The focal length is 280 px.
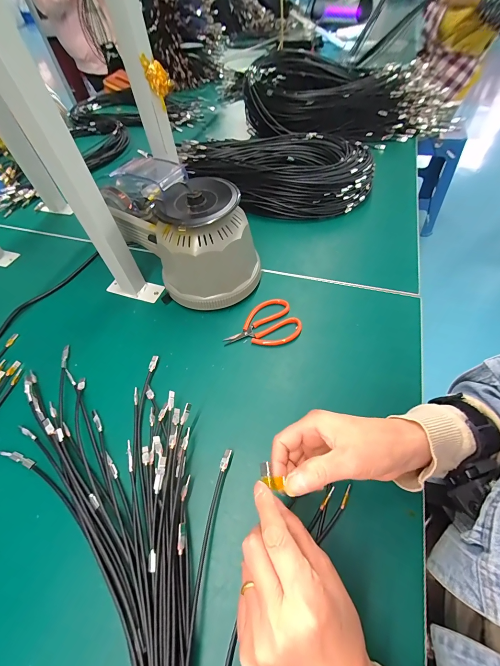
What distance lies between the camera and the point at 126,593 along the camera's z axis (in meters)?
0.257

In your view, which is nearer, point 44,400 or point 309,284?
point 44,400

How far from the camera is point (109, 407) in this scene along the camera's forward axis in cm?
37.2

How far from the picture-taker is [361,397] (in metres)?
0.353

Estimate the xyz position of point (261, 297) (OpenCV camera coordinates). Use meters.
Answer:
(0.018, -0.057, 0.461)

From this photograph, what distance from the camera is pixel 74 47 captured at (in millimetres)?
1457

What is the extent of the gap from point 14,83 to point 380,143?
0.782 metres

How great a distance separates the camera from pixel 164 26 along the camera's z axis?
1010 mm

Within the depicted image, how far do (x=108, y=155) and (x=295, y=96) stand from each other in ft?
1.740

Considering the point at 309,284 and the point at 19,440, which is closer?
the point at 19,440

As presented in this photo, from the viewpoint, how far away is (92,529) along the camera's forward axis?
292mm

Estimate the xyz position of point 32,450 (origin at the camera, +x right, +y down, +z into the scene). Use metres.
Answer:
(-0.266, 0.144, 0.346)

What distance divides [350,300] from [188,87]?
3.984 feet

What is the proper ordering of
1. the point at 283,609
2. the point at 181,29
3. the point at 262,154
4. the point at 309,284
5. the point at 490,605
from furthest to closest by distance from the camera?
the point at 181,29
the point at 262,154
the point at 309,284
the point at 490,605
the point at 283,609

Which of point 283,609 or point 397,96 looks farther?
point 397,96

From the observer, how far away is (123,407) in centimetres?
37.1

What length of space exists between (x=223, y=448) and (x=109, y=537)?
14.0 cm

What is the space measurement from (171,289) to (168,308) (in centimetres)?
3.2

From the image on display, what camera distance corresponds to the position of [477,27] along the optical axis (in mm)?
1047

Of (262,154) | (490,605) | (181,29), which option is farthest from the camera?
(181,29)

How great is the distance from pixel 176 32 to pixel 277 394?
1.433 meters

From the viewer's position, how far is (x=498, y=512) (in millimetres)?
210

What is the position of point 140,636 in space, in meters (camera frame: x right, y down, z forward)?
(-0.093, 0.257, 0.239)
